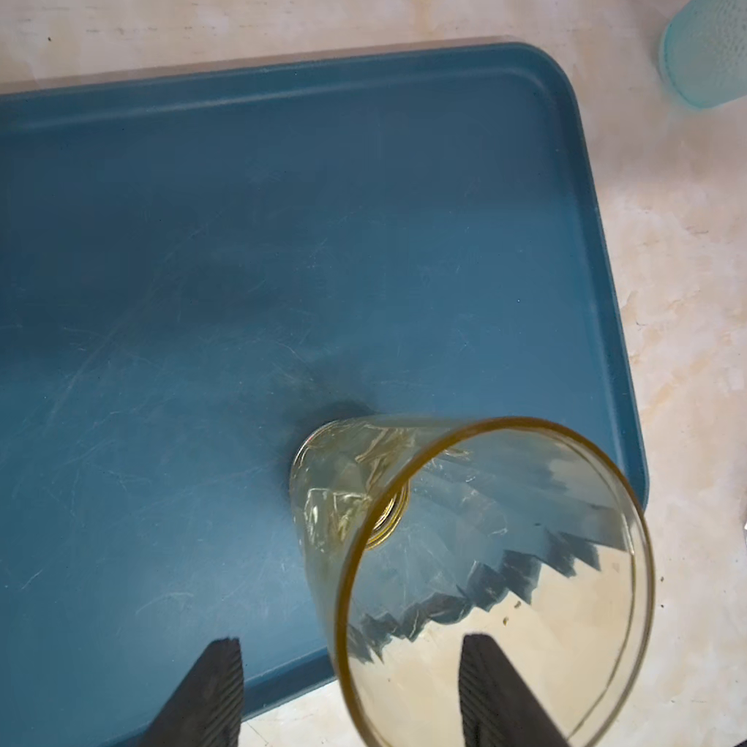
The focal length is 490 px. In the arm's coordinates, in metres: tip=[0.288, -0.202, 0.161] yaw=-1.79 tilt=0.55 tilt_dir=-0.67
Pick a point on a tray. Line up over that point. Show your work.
Tray: pixel (306, 244)
Spot straight below the gripper: (263, 509)
Offset right in the image ~ 0.021 m
Offset up in the image ~ 0.119 m
Image right, in the arm's axes = (cos(yaw), sin(yaw)) = (cos(-1.79), sin(-1.79)) = (-0.217, -0.976)
Image up, in the arm's axes = (-sin(yaw), cos(yaw)) = (0.976, -0.217)
Move = offset right * image right + offset up * image up = 0.021 * (-0.217, -0.976) + 0.119 * (0.976, -0.217) = (0.112, -0.046) m
Goal = tip + move = (0.288, -0.202) + (0.112, -0.046) = (0.400, -0.248) m
Distance to move = sqrt(0.112**2 + (-0.046)**2) = 0.121 m
Lined up before moving (within 0.02 m)? 0.121 >= 0.02, so no
